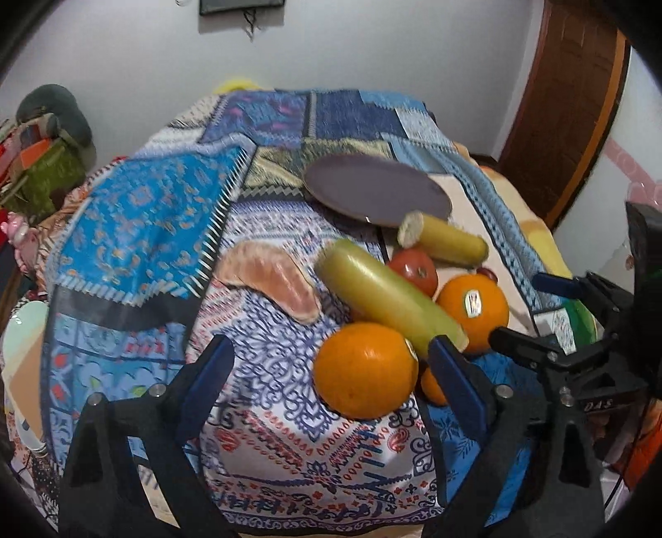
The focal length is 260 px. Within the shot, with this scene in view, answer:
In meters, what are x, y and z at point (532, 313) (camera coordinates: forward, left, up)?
(0.223, -0.232, -0.053)

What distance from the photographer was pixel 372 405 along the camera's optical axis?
0.13 metres

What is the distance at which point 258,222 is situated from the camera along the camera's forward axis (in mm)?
259

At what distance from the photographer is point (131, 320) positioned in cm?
17.7

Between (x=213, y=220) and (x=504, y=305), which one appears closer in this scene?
(x=504, y=305)

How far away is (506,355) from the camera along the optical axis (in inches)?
4.97

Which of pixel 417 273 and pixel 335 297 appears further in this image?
pixel 335 297

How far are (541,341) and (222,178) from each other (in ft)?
1.14

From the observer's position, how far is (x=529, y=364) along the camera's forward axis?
0.11 meters

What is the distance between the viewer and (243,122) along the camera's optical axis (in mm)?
378

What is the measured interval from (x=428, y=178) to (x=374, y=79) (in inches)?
48.92

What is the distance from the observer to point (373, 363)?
128 millimetres

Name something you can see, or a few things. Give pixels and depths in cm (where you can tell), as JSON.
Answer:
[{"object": "empty purple plate", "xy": [372, 190], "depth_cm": 32.3}, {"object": "wooden door", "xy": [571, 104]}]

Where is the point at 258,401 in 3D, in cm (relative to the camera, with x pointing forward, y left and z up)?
(14.6, 4.8, -8.8)

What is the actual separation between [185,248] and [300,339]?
14.9 cm

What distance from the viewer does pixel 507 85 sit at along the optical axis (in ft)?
4.18

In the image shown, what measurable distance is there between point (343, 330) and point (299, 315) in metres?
0.06
